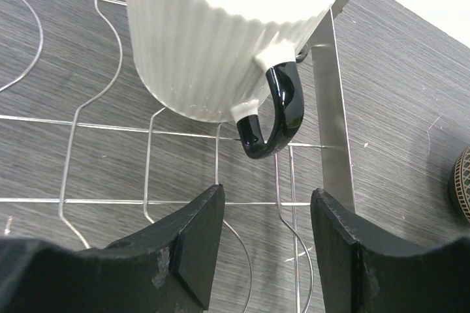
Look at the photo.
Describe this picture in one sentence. Two open black gripper fingers reach toward a white mug with a partly black handle, which sits in a wire rack on a grey wood-grain surface.
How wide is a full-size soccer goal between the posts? About 7.32 metres (24 feet)
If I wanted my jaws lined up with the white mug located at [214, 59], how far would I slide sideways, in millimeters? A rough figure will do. 21 millimeters left
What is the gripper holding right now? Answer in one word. Nothing
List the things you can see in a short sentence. There is a white mug with a black and white handle, a wire rack, two black gripper fingers, a grey wood-grain surface and part of a dark object at the right edge.
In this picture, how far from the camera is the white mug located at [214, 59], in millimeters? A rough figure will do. Roughly 115 millimeters
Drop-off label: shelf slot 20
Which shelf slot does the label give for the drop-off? Shelf slot 20
